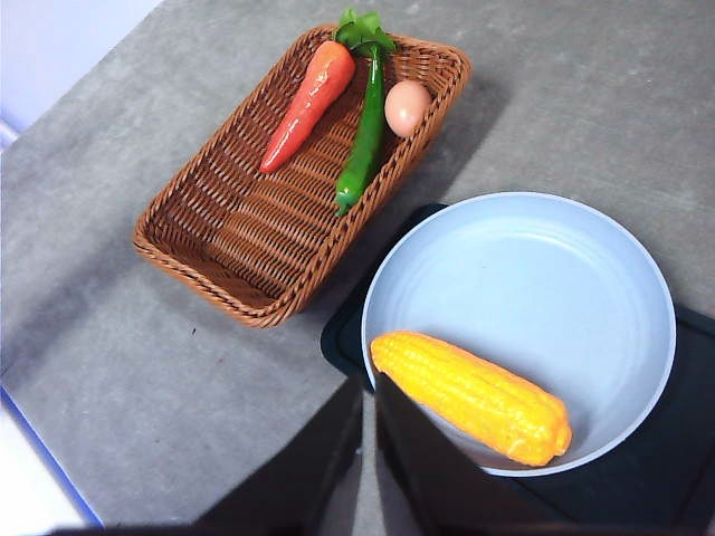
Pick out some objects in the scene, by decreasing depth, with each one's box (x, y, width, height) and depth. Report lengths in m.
red carrot: [260, 40, 95, 133], 0.472 m
green chili pepper: [334, 9, 61, 207], 0.471 m
brown wicker basket: [134, 25, 336, 302], 0.459 m
brown egg: [384, 80, 47, 57], 0.435 m
light blue plate: [362, 192, 314, 285], 0.360 m
black mat: [321, 204, 394, 325], 0.290 m
yellow corn cob: [371, 332, 201, 134], 0.289 m

